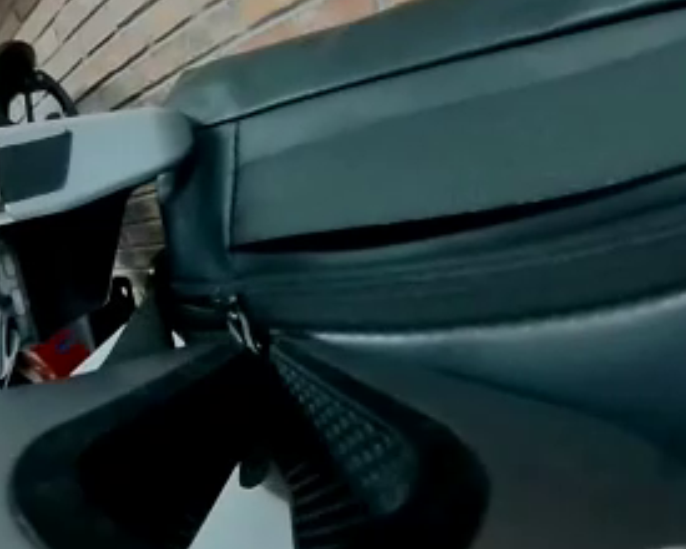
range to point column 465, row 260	11.5 cm.
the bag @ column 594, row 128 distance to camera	7.9 cm.
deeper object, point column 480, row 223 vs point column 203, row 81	Point column 203, row 81.
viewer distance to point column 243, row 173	13.3 cm.
